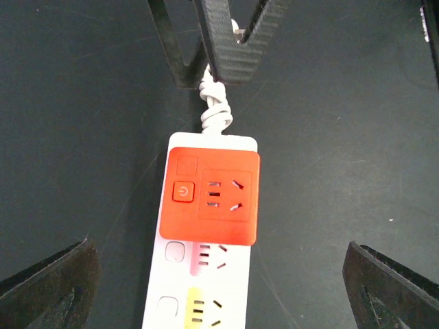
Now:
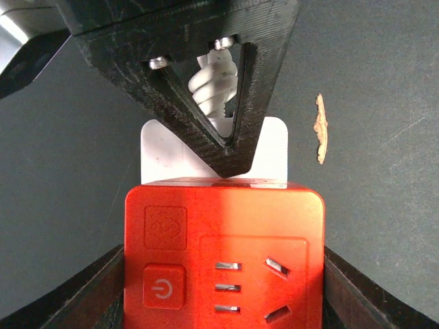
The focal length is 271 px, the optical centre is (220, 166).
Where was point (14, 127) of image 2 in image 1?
[48, 160]
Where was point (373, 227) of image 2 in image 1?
[296, 224]
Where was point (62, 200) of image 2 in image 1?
[78, 213]
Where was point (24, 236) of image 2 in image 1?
[39, 243]
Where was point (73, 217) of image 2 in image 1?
[85, 226]
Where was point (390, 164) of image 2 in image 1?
[302, 186]
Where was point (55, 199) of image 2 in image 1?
[72, 212]
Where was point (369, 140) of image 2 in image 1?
[289, 171]
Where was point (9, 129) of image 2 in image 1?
[43, 161]
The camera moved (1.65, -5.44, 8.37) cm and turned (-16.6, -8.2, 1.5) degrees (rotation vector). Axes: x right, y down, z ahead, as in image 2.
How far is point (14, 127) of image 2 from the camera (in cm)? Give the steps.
Same point in image 1: (48, 160)
Lens distortion: small
With the camera's turn undone = (48, 160) rotated by (16.6, 8.2, -1.5) degrees = (91, 86)
Shift in x = 91 - 14 = 77 px
Pixels from centre = 91 - 220 = -129 px
Depth = (focal length × move right - pixels from centre × move ahead) / shift = (271 × 1.65 - (-129) × 8.37) / 77 = (447.15 - (-1079.73)) / 77 = 1526.88 / 77 = 19.8 cm
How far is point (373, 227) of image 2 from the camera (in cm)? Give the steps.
Same point in image 1: (296, 224)
Lens distortion: small
With the camera's turn undone = (296, 224) rotated by (16.6, 8.2, -1.5) degrees = (339, 143)
Shift in y = 143 - 227 = -84 px
Pixels from centre = 143 - 166 = -23 px
Depth = (focal length × move down - pixels from centre × move ahead) / shift = (271 × (-5.44) - (-23) × 8.37) / (-84) = (-1474.24 - (-192.51)) / (-84) = -1281.73 / (-84) = 15.3 cm
